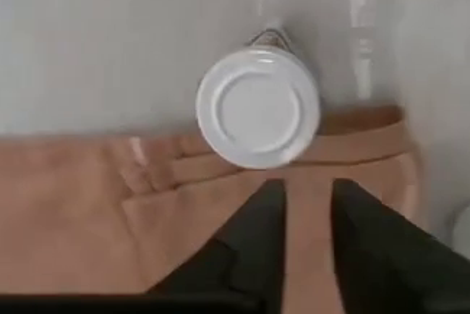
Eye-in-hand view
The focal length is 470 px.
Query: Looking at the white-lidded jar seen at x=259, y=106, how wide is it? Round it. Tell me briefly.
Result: Roughly 0.04 metres.
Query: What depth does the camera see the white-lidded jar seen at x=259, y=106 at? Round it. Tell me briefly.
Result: Around 0.17 metres.
